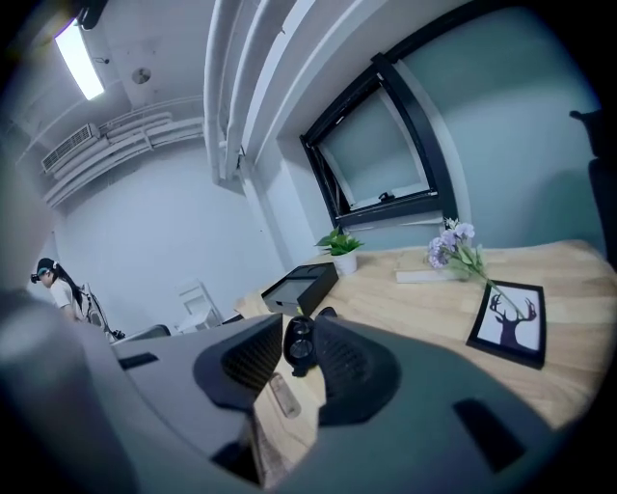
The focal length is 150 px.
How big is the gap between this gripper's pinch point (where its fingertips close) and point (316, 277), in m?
0.447

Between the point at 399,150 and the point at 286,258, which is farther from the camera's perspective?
the point at 286,258

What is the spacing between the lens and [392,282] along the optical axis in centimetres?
43.1

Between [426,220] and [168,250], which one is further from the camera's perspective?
[168,250]

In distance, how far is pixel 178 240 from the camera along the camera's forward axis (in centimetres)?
160.5

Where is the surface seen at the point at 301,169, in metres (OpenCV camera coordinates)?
(-0.015, -0.705, 1.225)

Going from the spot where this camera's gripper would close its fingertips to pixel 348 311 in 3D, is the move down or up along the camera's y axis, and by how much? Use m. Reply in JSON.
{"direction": "down", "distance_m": 0.132}

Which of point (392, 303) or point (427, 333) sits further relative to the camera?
point (392, 303)

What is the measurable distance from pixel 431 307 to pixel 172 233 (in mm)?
2443

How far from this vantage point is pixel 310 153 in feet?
4.045

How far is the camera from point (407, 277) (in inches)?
15.15

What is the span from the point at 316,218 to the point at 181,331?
195.3 cm

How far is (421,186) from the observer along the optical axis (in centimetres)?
78.2

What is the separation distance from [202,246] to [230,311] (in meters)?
1.007

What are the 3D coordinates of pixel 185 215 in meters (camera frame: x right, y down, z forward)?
(-1.588, -0.431, 1.645)

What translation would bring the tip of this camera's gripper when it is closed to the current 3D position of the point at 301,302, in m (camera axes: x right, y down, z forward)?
(0.002, 0.112, 0.315)

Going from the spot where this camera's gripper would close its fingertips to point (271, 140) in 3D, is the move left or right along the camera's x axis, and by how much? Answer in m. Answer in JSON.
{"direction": "left", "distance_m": 0.288}

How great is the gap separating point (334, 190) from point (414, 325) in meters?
1.283

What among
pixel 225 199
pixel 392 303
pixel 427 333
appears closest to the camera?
pixel 427 333

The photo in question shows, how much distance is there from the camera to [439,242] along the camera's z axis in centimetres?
29.5

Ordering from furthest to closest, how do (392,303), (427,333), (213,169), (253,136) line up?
(213,169) → (253,136) → (392,303) → (427,333)

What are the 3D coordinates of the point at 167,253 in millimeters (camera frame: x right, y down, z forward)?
(-1800, 78, 1526)

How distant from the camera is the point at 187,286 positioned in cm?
163.7

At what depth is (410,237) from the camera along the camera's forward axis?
0.882 meters

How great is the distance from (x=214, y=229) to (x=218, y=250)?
11.77 inches

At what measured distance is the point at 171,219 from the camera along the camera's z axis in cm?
155.1

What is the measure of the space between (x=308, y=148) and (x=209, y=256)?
1.794m
